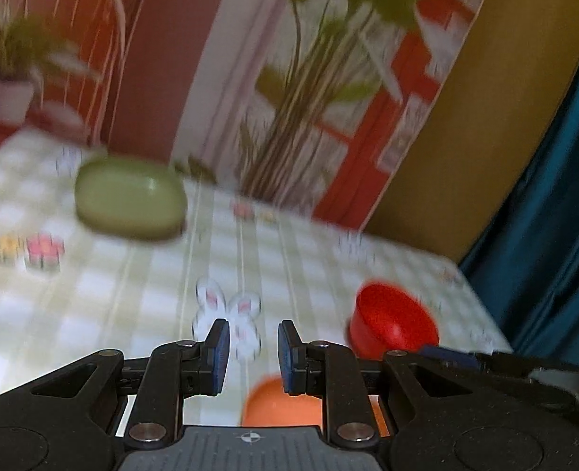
<question>Nearer to camera: the spot at <42, 251>, or the spot at <272, 129>?</question>
<answer>the spot at <42, 251></answer>
<question>Nearer to camera: the spot at <446, 123>, or the spot at <144, 239>?</question>
<answer>the spot at <144, 239></answer>
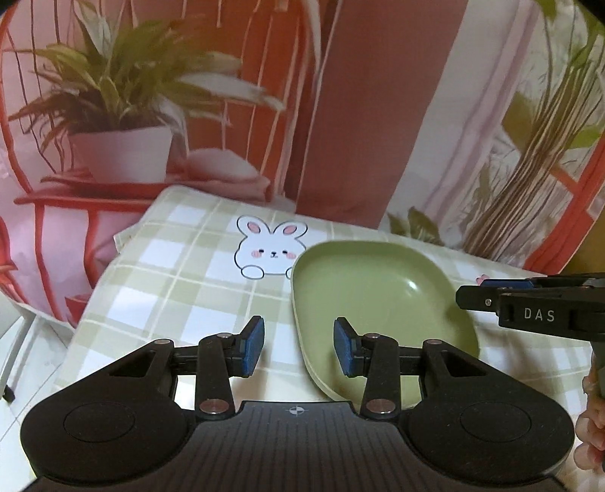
<question>Nearer to camera: the spot at <108, 298>, or the spot at <266, 83>?</question>
<answer>the spot at <108, 298></answer>
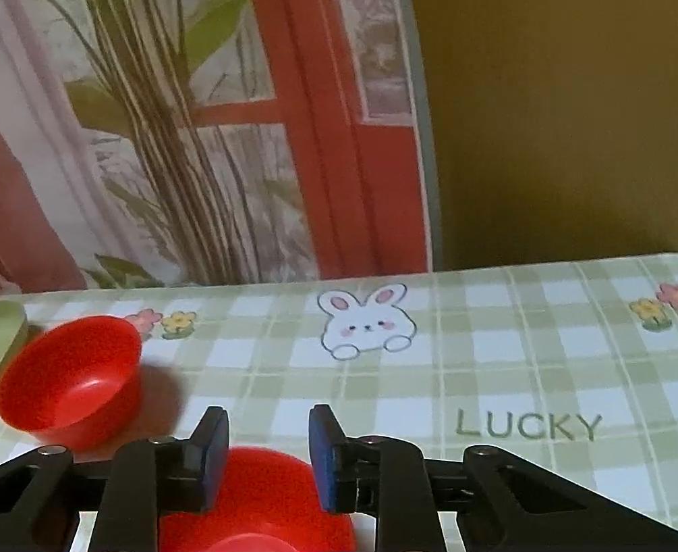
<question>Nearer to camera: the spot at <481, 392>, or the spot at <517, 187>?</question>
<answer>the spot at <481, 392></answer>
